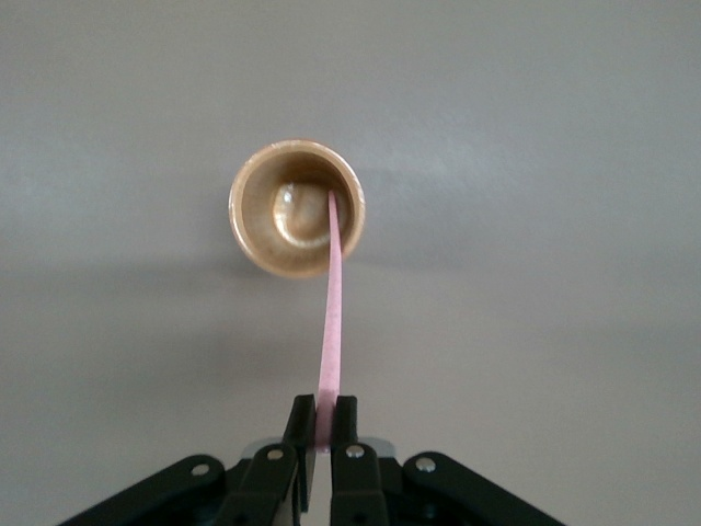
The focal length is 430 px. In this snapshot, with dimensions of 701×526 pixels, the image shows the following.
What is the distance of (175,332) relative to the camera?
381 mm

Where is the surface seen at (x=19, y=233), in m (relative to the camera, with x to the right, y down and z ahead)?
(-0.292, -0.027, 0.367)

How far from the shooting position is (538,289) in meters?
0.382

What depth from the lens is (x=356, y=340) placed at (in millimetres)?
385

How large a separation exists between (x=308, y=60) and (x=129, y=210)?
0.658ft

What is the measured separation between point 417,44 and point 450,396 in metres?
0.312

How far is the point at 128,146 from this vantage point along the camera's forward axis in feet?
1.180

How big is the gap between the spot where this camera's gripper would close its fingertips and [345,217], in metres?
0.167

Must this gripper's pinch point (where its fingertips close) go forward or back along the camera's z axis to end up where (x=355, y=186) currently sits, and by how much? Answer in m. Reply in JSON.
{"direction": "forward", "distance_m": 0.107}

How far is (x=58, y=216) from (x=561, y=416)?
49.2 cm

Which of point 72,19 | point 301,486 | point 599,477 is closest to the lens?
point 301,486

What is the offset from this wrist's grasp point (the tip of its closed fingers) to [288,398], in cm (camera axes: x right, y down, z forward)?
(-4.9, 6.4, 22.7)

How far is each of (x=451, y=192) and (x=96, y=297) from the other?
1.077 feet

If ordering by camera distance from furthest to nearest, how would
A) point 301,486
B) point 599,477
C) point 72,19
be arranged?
point 599,477, point 72,19, point 301,486

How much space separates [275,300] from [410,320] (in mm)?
122

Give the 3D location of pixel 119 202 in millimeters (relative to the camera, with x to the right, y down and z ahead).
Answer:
(-203, -54, 366)

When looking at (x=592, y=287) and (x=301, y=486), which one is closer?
(x=301, y=486)

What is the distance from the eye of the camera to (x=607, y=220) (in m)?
0.375

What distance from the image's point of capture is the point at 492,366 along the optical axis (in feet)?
1.282

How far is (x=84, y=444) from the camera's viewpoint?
0.393 metres

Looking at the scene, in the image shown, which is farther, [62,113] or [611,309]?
[611,309]

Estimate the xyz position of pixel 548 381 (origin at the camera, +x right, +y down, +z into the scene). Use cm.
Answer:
(18.2, 11.0, 39.4)

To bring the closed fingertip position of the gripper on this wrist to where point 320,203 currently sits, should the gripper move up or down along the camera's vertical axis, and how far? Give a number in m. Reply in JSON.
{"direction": "up", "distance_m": 0.108}

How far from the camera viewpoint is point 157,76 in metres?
0.353

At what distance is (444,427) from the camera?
39.8 centimetres

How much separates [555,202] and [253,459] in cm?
34.7
